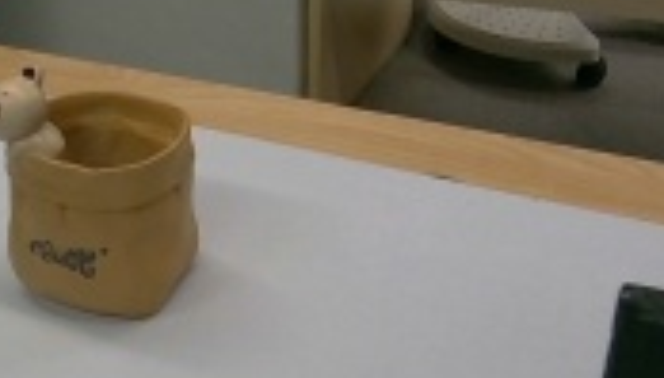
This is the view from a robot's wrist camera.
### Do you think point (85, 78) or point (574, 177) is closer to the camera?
Closer: point (574, 177)

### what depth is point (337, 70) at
It's about 178.0 cm away.

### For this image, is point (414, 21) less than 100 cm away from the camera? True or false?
false

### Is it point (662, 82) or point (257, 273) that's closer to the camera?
Point (257, 273).

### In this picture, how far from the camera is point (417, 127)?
Maybe 54.2 cm.

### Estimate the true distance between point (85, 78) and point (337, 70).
Around 120.5 cm.

